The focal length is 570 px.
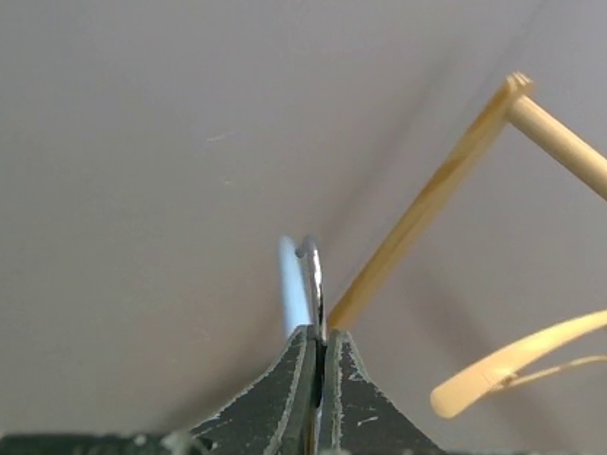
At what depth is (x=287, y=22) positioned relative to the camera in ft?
1.26

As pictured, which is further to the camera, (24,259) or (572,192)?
(572,192)

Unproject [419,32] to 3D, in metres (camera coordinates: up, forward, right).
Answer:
(0.176, 0.522, 0.106)

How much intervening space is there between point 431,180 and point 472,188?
8.68 inches

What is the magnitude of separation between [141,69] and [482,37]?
43.4 cm

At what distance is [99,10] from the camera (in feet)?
0.92

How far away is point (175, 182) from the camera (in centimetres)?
40.1

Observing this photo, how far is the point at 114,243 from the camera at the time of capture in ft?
1.28

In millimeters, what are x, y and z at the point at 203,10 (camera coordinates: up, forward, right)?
(118, 326, -54)

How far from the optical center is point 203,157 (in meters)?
0.41

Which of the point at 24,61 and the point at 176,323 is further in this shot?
the point at 176,323

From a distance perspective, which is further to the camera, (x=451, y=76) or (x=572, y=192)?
(x=572, y=192)

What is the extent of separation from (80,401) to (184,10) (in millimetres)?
352

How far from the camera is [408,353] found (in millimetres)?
880

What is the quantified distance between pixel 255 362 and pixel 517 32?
55.3 cm

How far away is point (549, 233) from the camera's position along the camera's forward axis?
73.5 cm

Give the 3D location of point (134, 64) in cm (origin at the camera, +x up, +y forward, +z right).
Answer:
(8.5, 31.3, -8.8)

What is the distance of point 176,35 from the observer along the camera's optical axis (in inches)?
12.68

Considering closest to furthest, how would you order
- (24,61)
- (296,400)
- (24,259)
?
(296,400) < (24,61) < (24,259)

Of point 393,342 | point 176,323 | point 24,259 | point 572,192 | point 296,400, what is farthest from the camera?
point 393,342

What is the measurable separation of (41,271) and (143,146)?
0.10m

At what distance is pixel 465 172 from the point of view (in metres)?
0.60

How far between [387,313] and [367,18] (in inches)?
21.15
